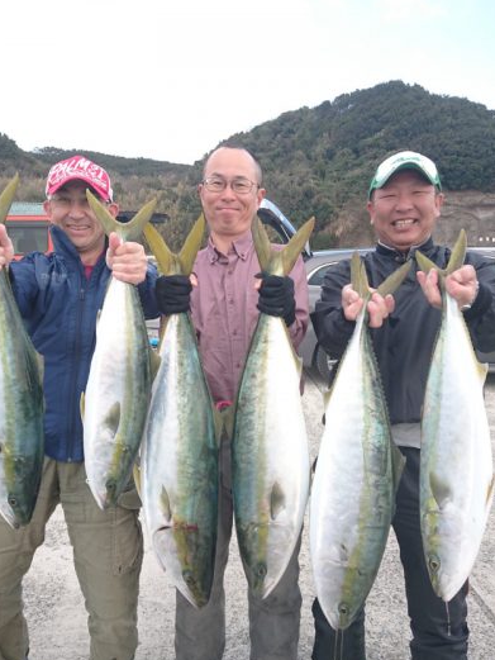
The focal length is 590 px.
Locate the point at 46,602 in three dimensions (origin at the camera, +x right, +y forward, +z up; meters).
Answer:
(-1.06, 3.04, -1.44)

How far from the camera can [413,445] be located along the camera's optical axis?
218cm

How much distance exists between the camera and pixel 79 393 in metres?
2.27

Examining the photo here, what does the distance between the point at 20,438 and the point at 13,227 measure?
951 centimetres

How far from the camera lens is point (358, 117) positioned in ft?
185

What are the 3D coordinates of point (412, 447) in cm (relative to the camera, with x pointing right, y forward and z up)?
(61, 218, -44)

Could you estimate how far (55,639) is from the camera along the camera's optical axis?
9.03 ft

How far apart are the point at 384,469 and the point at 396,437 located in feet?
1.11

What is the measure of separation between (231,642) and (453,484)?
5.21 feet

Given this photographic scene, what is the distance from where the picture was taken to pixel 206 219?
227cm

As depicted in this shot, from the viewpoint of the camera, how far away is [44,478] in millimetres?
2297

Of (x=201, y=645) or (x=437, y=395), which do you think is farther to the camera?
(x=201, y=645)

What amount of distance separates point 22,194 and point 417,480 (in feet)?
104

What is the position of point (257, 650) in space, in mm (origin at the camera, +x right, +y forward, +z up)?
(40, 2260, -1251)

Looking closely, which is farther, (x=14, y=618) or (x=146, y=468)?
(x=14, y=618)

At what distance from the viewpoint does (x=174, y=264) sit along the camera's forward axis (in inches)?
82.7

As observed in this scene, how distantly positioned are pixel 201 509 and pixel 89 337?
0.80 metres

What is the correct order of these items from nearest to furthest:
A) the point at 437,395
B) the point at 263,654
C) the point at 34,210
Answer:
1. the point at 437,395
2. the point at 263,654
3. the point at 34,210

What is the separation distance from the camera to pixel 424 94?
61.0m

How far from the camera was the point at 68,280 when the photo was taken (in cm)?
231

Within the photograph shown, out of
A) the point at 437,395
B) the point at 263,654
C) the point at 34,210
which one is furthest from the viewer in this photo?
the point at 34,210

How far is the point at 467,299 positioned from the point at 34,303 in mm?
1609
